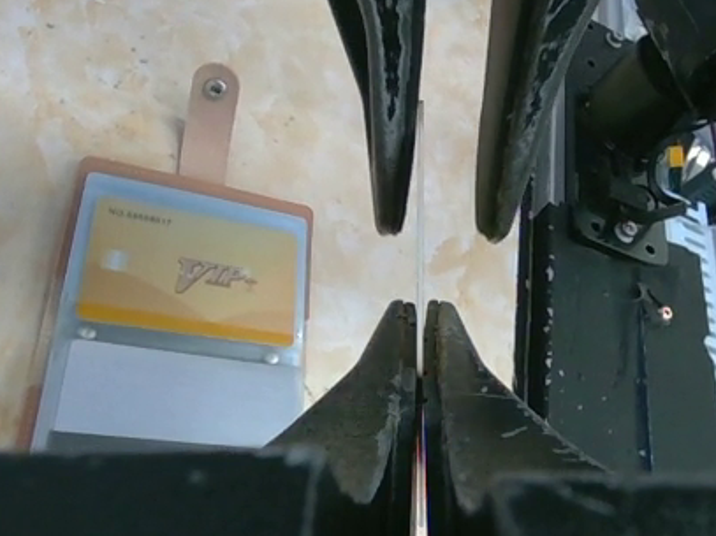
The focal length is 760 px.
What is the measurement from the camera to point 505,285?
400 mm

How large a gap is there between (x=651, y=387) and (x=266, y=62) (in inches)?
10.63

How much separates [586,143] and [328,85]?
0.170m

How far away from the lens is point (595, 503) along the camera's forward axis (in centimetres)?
3.2

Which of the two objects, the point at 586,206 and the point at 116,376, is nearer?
the point at 116,376

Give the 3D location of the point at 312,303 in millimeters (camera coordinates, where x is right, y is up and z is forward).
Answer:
(-20, -15, 348)

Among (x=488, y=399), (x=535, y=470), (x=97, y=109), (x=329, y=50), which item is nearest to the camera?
(x=535, y=470)

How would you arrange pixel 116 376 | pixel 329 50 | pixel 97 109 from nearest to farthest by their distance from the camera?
pixel 116 376
pixel 97 109
pixel 329 50

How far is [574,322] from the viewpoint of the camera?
404 millimetres

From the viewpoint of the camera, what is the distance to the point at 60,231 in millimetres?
316

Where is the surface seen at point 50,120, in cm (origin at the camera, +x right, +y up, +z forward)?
(-13.2, 6.4, 33.5)

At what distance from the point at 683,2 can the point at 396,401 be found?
36.6 centimetres

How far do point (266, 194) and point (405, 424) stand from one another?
285mm

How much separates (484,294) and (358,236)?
7.4 cm

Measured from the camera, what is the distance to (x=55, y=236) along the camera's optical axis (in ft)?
1.030

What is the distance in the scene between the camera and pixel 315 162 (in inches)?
15.18

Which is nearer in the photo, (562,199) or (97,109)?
(97,109)

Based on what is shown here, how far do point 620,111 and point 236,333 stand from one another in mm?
277

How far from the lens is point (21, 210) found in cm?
31.2

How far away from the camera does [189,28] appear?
39.0cm

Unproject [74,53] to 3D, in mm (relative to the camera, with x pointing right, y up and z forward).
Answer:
(-130, 99, 355)

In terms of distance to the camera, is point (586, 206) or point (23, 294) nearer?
point (23, 294)

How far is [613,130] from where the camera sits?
1.503ft
